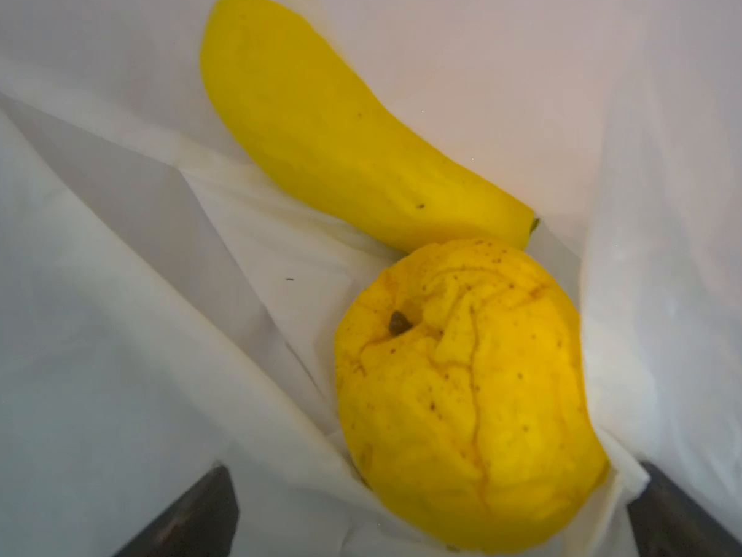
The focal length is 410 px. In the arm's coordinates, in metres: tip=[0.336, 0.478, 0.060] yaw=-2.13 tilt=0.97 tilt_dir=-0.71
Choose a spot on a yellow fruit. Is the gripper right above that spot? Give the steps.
Yellow fruit: pixel (296, 106)
Spot straight below the gripper: (424, 488)
Gap right in the image: about -0.041 m
Gap up in the image: about 0.098 m
Image right, in the arm's axes = (cos(yaw), sin(yaw)) = (cos(-2.13), sin(-2.13)) = (-0.531, -0.848)
Image up, in the arm's axes = (-sin(yaw), cos(yaw)) = (0.848, -0.531)
Move = gap right * image right + gap up * image up = -0.041 * (-0.531, -0.848) + 0.098 * (0.848, -0.531) = (0.105, -0.017) m
Goal = tip + move = (0.336, 0.478) + (0.105, -0.017) = (0.441, 0.461) m
Distance to move = sqrt(0.105^2 + (-0.017)^2) = 0.106 m
Lined up (within 0.02 m)? 0.106 >= 0.02, so no
